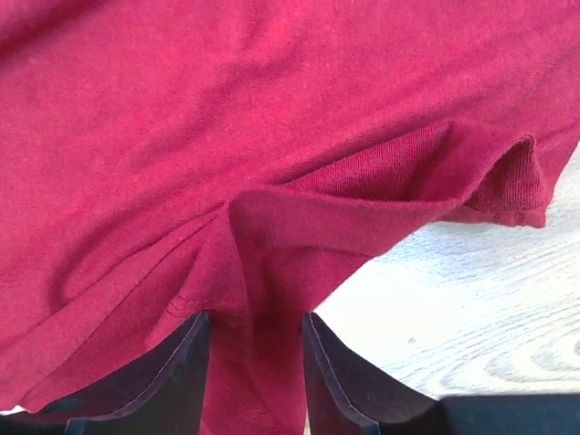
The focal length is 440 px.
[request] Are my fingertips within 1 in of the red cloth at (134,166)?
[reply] nope
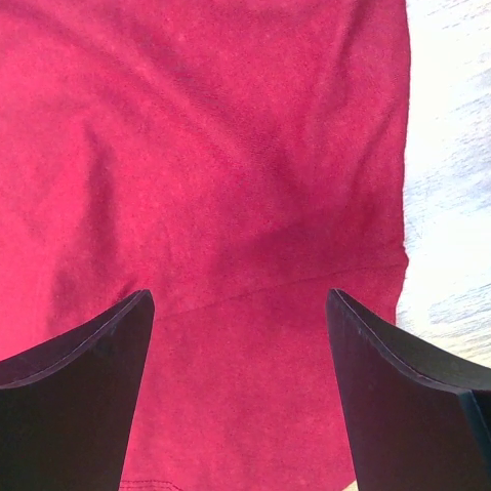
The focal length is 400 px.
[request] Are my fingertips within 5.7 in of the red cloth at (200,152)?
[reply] yep
